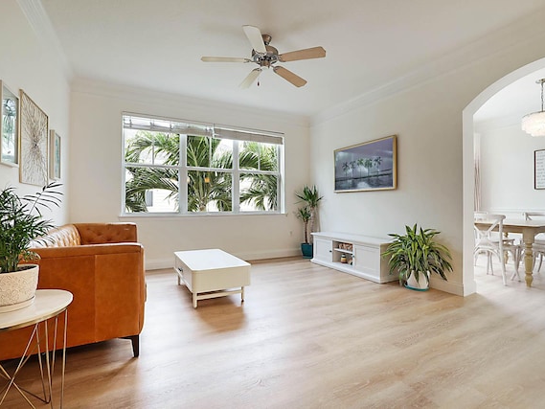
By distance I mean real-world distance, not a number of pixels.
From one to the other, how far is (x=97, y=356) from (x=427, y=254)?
3414 mm

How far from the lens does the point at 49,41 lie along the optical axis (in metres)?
2.88

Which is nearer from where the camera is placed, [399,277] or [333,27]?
[333,27]

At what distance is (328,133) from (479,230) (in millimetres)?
2878

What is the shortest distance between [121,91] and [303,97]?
110 inches

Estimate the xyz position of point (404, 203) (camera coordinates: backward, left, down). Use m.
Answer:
(-4.01, -1.82, -0.01)

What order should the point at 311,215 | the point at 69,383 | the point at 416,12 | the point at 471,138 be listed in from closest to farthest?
1. the point at 69,383
2. the point at 416,12
3. the point at 471,138
4. the point at 311,215

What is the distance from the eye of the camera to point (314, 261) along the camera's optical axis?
16.7ft

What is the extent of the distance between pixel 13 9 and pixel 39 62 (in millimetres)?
611

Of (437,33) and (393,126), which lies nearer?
(437,33)

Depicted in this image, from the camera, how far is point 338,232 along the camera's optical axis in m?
5.24

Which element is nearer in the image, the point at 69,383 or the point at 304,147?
the point at 69,383

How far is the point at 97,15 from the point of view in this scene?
2629 millimetres

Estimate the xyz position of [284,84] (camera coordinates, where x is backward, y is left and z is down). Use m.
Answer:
(-4.21, -0.18, -1.73)

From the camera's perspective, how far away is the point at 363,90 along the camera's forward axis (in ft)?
14.5

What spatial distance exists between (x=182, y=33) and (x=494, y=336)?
12.6 ft

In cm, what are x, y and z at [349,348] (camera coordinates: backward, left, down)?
(-212, -56, 104)

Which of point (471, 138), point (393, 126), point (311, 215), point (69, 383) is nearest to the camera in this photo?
point (69, 383)

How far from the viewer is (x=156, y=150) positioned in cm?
477

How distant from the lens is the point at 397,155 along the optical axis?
13.5 ft

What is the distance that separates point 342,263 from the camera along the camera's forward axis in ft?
15.2

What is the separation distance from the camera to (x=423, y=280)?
11.5 feet

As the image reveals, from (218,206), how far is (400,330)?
3.65 meters
